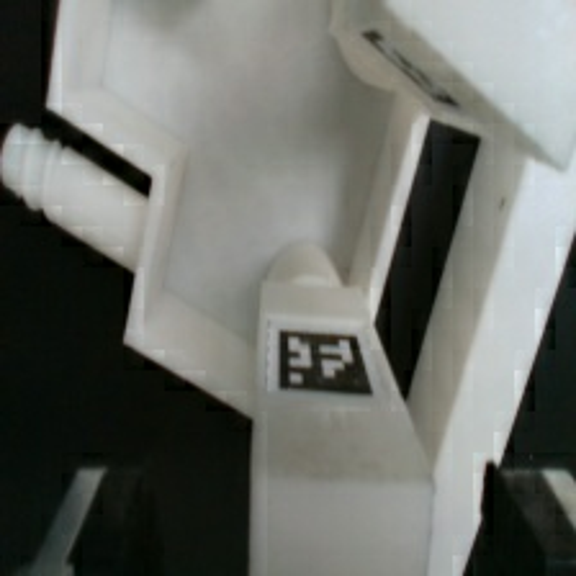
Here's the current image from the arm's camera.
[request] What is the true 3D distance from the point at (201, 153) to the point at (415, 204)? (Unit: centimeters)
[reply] 7.8 cm
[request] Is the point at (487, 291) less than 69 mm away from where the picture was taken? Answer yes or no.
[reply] no
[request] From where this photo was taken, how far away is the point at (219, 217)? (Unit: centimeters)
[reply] 14.7 cm
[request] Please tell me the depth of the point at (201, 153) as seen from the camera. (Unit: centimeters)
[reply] 14.3 cm
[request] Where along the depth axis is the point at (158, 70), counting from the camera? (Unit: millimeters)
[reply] 138 mm
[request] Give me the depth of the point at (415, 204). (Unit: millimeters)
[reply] 150 mm
